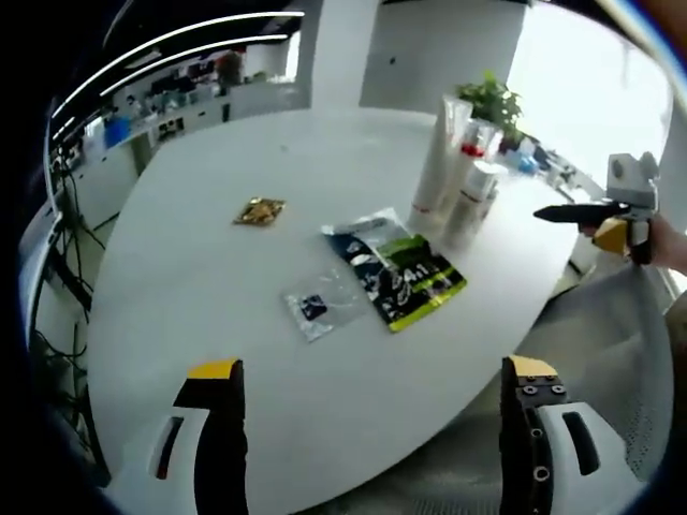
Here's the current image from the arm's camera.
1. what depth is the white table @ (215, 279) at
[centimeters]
Looks like 21.3 centimeters.
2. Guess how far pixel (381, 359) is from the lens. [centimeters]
Pixel (381, 359) sits about 18.5 centimeters away.
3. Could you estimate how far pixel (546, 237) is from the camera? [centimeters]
Approximately 37.5 centimeters.
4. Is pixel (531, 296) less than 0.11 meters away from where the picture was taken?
no
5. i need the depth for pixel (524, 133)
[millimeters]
Approximately 752 millimeters.
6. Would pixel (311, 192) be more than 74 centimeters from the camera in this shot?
no
